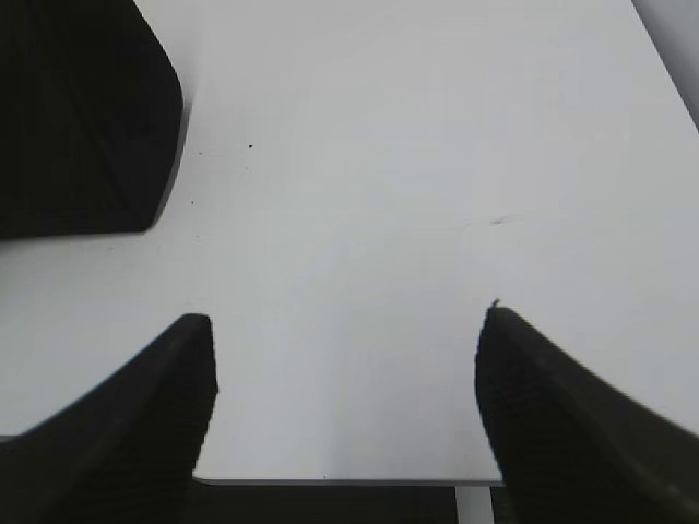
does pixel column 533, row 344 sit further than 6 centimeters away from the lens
Yes
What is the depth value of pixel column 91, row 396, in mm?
84 millimeters
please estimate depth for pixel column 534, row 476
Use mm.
92 millimeters
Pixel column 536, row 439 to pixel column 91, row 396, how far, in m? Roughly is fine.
0.07 meters
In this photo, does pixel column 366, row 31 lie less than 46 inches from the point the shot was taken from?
Yes
